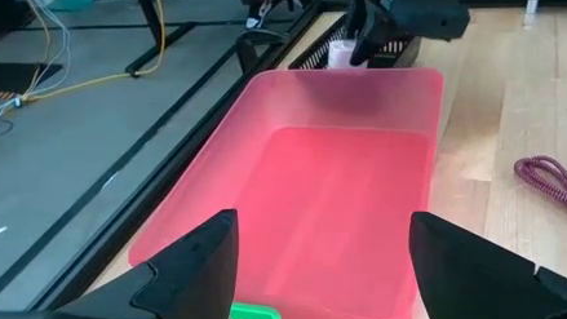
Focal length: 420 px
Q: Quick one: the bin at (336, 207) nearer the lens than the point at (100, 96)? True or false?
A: true
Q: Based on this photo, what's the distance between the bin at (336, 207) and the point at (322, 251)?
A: Roughly 4.9 centimetres.
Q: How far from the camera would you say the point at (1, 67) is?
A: 325.3 centimetres.
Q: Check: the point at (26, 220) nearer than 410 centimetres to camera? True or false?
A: true
